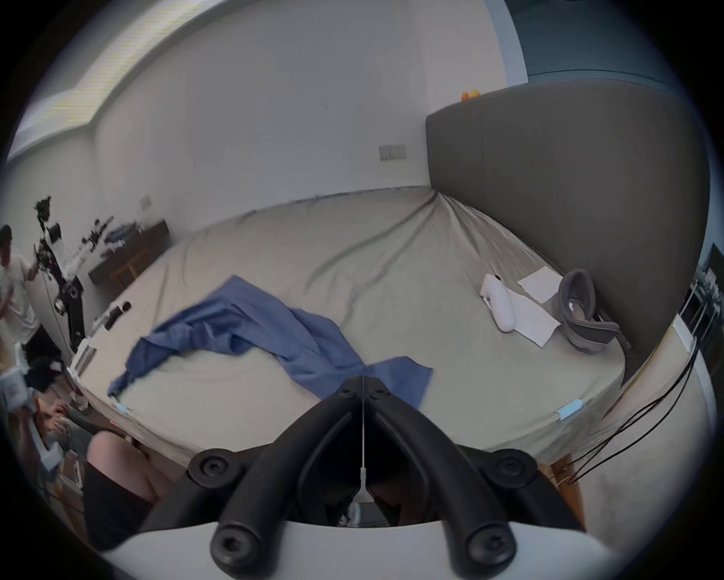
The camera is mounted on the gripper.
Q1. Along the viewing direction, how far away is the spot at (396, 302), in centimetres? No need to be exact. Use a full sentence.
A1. Looking through the camera, the spot at (396, 302) is about 41 centimetres away.

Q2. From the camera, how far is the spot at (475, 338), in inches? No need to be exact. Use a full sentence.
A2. The camera is separated from the spot at (475, 338) by 13 inches.

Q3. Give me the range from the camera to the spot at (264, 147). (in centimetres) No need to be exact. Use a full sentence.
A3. From the lens, the spot at (264, 147) is about 115 centimetres away.

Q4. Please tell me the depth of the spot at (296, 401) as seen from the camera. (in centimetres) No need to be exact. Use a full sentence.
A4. Along the camera's viewing axis, the spot at (296, 401) is 27 centimetres out.

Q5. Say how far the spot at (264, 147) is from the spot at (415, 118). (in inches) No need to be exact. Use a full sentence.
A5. The distance of the spot at (264, 147) from the spot at (415, 118) is about 40 inches.

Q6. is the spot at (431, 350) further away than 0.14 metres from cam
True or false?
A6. true

